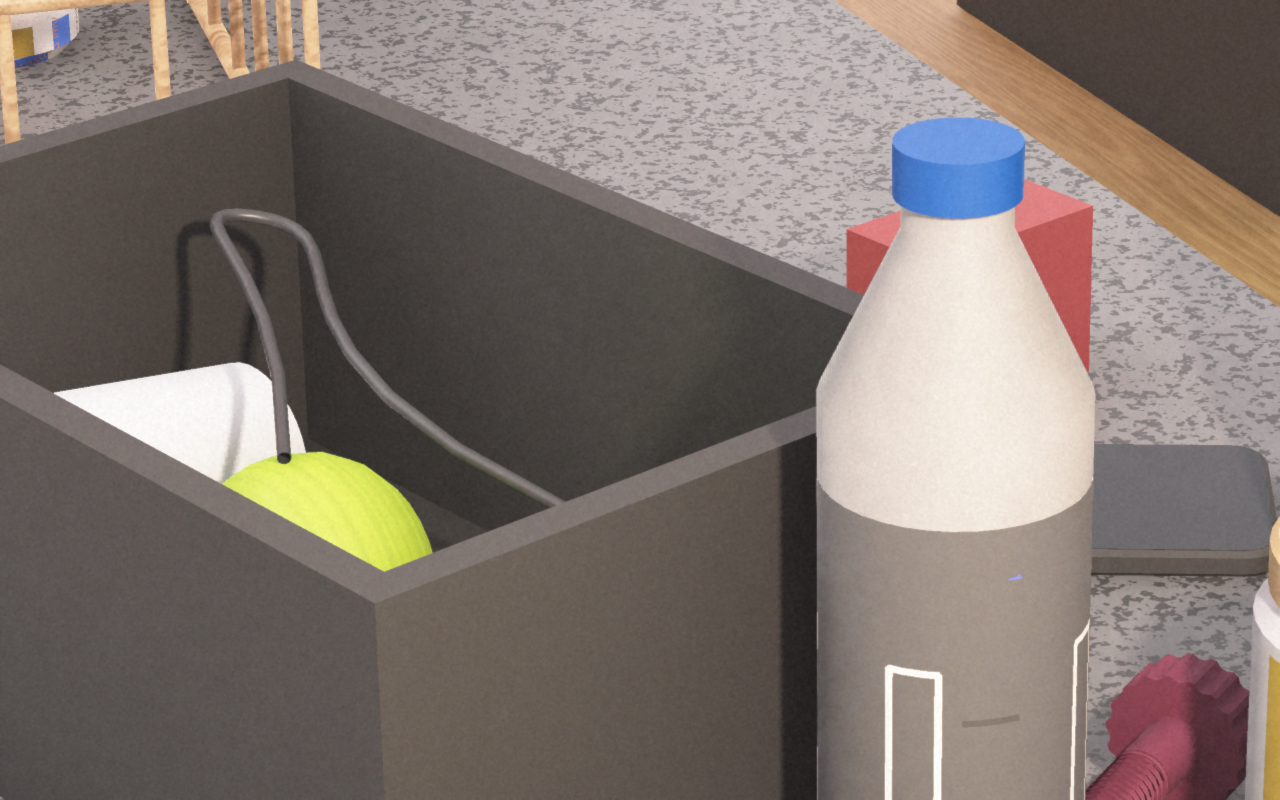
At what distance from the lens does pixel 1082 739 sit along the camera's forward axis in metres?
1.04

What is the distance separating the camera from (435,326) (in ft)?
4.14

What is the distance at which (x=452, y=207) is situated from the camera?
4.064ft

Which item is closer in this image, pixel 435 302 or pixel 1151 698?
pixel 1151 698

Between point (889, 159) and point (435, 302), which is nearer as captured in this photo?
point (435, 302)

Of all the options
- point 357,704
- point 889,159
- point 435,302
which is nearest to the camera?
point 357,704

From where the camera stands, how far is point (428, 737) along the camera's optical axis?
3.268 ft

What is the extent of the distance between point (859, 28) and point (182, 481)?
688 mm

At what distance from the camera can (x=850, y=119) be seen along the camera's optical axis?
158.3 centimetres

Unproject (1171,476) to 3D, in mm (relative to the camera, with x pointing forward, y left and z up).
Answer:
(1284, -156, -23)

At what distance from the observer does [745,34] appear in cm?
166.9

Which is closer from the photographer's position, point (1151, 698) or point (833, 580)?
point (833, 580)

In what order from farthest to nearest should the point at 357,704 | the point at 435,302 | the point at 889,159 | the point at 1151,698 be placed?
the point at 889,159
the point at 435,302
the point at 1151,698
the point at 357,704

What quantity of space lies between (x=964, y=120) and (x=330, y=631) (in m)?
0.19

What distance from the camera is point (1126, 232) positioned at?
1.48 m

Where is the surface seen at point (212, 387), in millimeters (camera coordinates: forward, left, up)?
(1219, 119, 3)

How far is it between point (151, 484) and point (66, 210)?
0.23m

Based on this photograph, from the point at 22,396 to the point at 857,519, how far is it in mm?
218

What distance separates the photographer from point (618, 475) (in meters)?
1.21

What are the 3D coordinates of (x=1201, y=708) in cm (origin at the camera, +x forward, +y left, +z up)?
(110.6, -14.2, -7.8)

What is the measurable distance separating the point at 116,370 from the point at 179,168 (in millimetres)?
62

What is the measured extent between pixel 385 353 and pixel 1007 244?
0.34m

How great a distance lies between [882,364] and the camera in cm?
99.2
